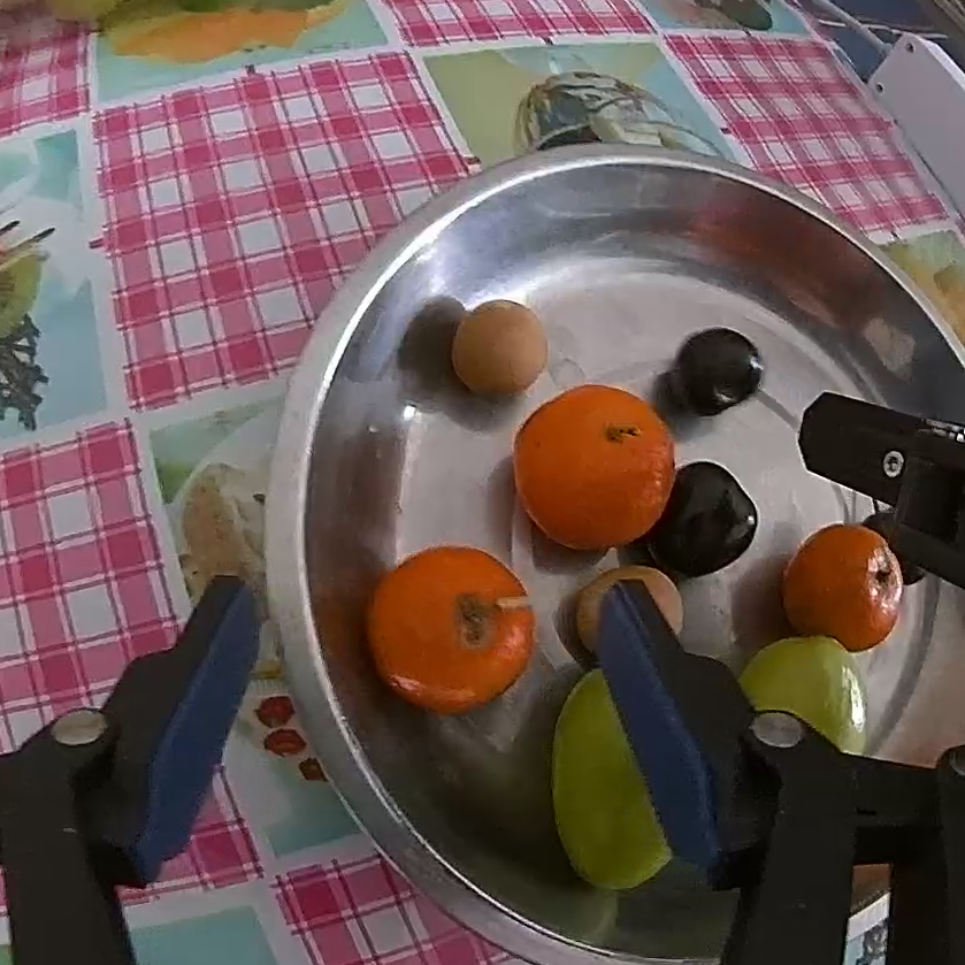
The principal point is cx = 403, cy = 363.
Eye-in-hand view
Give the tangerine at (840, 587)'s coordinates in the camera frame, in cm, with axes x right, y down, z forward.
11.1, 4.9, 15.9
